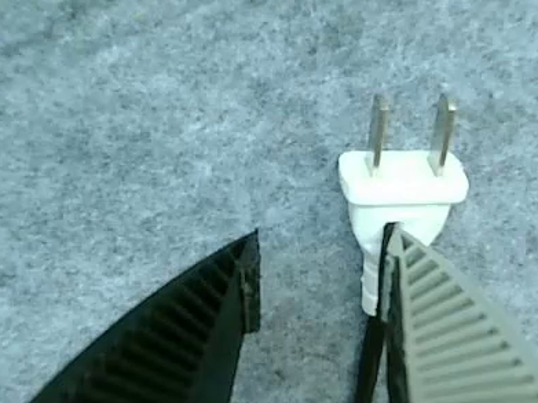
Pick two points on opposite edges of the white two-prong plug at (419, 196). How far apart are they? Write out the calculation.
Actual span ≈ 2.3 cm
Edge pixels: (349, 209), (467, 188)
Span in pixels = sqrt((467 - 349)^2 + (209 - 188)^2) = 120 px
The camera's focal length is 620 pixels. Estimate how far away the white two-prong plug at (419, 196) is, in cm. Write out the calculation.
Distance = focal length * actual span / span in pixels = 620 * 2.3 / 120 = 11.9 cm
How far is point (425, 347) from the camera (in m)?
0.093
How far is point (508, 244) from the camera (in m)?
0.138
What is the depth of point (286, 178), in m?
0.123
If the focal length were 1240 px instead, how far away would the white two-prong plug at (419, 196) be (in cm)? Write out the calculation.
Distance = focal length * actual span / span in pixels = 1240 * 2.3 / 120 = 23.8 cm
